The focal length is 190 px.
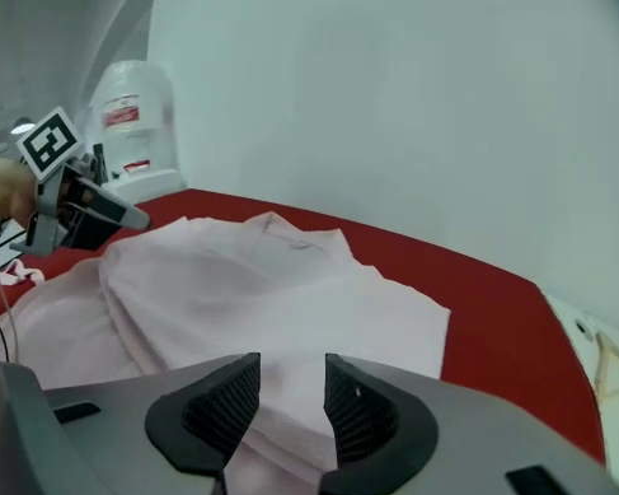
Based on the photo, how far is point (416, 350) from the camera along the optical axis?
0.154 metres

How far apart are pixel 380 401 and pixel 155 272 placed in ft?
0.893

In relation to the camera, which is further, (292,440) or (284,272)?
(284,272)

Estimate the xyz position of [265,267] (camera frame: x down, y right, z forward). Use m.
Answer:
(0.028, -0.061, 0.257)

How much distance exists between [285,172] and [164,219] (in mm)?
342

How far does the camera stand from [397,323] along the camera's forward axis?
0.180 meters

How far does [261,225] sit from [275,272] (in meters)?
0.146

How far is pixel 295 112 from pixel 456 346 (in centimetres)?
54.8

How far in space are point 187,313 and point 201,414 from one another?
0.432 ft

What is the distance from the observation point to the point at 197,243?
0.286m

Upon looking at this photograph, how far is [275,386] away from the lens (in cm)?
11.5

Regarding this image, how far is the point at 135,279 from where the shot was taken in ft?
0.606

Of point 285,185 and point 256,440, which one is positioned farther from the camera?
point 285,185

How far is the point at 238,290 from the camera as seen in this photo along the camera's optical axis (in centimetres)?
20.3

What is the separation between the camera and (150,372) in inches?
4.14

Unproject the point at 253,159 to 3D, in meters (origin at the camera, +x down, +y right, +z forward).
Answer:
(-0.265, -0.162, 0.536)

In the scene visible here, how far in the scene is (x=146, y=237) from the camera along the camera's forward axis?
285 mm

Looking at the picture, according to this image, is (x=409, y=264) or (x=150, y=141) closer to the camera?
(x=409, y=264)

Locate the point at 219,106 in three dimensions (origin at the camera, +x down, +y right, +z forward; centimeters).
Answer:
(-46.6, -28.0, 51.2)

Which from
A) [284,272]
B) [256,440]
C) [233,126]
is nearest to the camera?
[256,440]

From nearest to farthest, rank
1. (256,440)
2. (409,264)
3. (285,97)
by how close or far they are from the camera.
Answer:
(256,440) → (409,264) → (285,97)

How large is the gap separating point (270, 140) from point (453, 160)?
44.0 centimetres

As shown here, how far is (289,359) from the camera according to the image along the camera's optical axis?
13.9 cm
